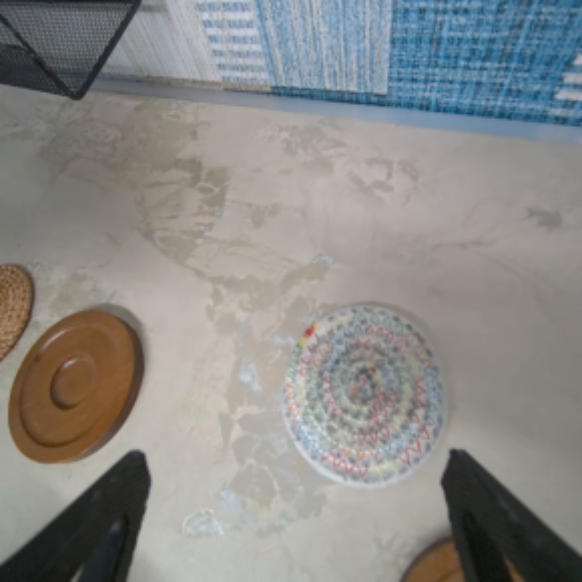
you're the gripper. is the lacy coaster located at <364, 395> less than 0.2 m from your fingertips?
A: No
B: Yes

B: Yes

